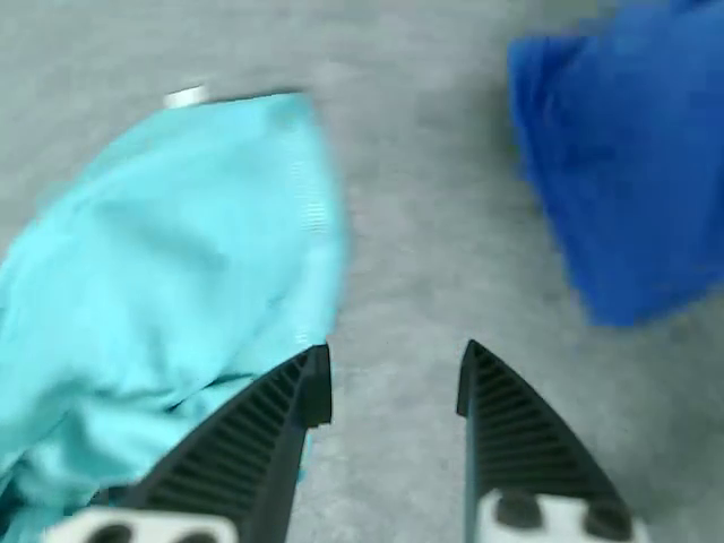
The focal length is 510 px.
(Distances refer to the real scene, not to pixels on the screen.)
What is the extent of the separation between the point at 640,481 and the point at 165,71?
293 millimetres

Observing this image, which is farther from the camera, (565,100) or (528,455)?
(565,100)

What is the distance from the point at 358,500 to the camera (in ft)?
0.886

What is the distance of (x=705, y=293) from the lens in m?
0.224

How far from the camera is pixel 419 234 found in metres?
0.225

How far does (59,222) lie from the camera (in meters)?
0.229

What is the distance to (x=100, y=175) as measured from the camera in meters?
0.227

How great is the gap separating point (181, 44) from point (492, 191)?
0.143m

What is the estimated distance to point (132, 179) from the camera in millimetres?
225

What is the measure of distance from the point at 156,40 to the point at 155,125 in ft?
0.111

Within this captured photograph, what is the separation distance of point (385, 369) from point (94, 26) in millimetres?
194

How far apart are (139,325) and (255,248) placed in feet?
0.209

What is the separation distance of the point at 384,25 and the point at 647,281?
5.93 inches

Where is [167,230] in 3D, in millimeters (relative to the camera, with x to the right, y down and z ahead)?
(-82, -16, 229)

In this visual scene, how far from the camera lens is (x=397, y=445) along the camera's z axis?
257 mm

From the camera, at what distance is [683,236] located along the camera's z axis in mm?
207

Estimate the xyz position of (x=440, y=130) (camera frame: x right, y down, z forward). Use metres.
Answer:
(0.036, -0.056, 0.212)

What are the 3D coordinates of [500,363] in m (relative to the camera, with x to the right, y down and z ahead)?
(0.033, 0.022, 0.116)

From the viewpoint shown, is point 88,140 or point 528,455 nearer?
point 528,455

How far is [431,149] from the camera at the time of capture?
0.705 feet
